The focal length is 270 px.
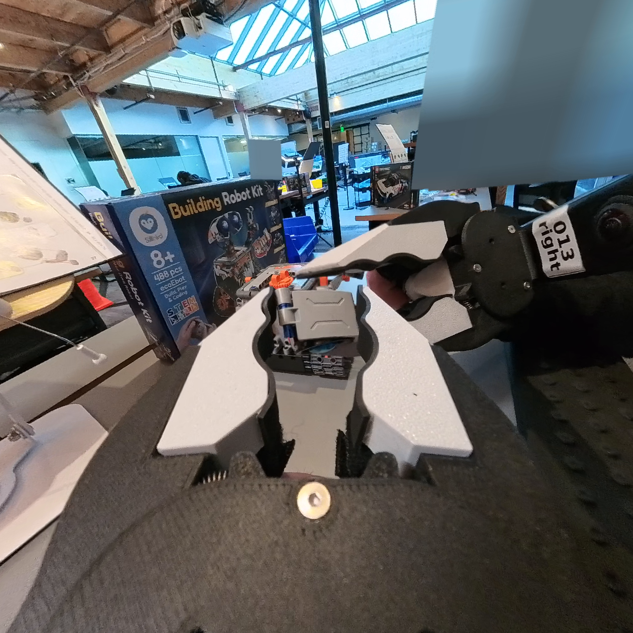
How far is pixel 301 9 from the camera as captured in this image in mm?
4966

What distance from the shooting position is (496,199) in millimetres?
2760

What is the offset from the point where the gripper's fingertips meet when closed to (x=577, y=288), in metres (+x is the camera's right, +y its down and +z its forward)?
(0.258, -0.012, 0.112)

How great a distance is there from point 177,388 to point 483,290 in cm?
18.1

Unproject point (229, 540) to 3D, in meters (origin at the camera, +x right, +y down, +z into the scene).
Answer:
(-0.014, 0.037, 0.044)

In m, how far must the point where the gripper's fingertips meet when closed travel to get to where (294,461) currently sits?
0.17

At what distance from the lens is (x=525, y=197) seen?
6.512 feet

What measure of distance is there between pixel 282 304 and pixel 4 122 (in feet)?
27.38

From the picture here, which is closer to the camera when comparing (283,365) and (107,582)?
(107,582)

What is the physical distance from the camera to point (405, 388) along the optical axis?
7.6 centimetres

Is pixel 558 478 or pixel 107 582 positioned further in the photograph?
pixel 558 478

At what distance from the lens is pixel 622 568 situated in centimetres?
14.0

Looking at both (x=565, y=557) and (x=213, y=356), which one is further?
(x=213, y=356)

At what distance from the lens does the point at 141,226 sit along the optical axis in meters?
0.31

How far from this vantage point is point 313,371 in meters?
0.32

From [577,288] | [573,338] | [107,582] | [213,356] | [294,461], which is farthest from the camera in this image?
[573,338]

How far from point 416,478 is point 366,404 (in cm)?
2.0

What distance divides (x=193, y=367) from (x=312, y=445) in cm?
19.9

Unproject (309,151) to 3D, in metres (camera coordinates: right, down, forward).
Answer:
(-0.083, -2.019, 3.257)

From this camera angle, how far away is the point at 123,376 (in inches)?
15.22

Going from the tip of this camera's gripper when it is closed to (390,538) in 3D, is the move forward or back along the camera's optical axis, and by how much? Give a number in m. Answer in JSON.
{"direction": "back", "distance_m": 0.107}

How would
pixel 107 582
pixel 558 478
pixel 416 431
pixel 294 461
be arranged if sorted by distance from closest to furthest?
pixel 107 582
pixel 416 431
pixel 558 478
pixel 294 461

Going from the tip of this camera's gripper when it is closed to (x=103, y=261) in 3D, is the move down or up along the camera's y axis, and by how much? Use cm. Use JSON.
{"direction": "up", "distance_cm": 4.2}

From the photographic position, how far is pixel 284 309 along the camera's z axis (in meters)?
0.12

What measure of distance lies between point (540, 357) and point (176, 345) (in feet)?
1.45

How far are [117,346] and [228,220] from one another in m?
0.30

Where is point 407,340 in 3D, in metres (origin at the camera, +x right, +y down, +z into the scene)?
(0.033, 0.009, 0.095)
